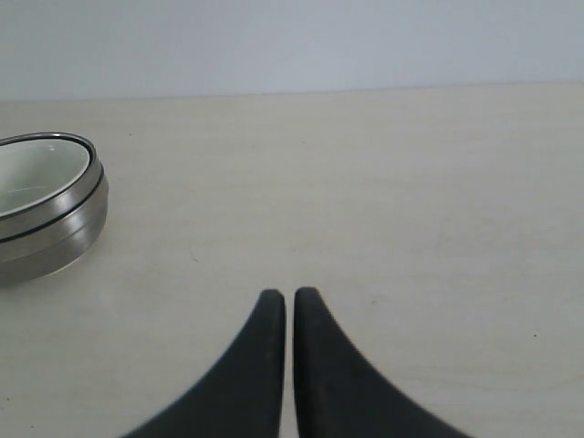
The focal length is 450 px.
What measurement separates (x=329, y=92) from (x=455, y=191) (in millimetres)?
280

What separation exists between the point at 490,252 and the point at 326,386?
0.33m

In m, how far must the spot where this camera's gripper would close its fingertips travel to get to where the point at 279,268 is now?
0.25

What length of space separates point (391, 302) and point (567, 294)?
0.415ft

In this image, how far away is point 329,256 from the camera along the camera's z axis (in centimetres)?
37.3

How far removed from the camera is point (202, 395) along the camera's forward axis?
7.0 cm

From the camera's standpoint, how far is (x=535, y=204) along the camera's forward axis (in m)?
0.42

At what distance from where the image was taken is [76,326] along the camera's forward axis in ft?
1.07

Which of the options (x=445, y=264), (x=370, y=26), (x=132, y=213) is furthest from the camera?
(x=370, y=26)

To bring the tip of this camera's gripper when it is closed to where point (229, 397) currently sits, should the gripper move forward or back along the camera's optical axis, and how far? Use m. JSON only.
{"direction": "back", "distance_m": 0.051}

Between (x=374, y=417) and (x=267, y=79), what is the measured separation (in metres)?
0.62

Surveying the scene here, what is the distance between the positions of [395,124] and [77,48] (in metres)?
0.45

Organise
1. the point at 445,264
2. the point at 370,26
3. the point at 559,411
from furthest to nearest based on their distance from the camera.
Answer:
the point at 370,26 > the point at 445,264 > the point at 559,411

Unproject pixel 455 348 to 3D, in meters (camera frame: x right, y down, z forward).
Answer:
(0.108, 0.096, 0.296)

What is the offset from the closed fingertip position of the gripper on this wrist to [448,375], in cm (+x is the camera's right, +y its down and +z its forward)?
(9.8, 7.6, 16.1)

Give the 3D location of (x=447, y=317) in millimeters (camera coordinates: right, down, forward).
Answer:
(110, 82, 317)

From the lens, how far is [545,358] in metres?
0.29

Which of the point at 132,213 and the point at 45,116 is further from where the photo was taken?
the point at 45,116

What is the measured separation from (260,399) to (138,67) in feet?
2.13

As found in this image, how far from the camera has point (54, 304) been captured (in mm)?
346

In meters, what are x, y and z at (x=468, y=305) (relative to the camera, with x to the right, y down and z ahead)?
(0.127, 0.075, 0.325)

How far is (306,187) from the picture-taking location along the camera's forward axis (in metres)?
0.46

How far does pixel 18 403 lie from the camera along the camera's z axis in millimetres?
280

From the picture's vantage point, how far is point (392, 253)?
0.37 meters

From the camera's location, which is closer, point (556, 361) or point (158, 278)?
point (556, 361)

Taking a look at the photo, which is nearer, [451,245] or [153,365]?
[153,365]

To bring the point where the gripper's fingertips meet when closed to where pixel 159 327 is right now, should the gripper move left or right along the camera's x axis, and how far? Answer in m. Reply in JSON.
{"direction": "left", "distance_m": 0.093}
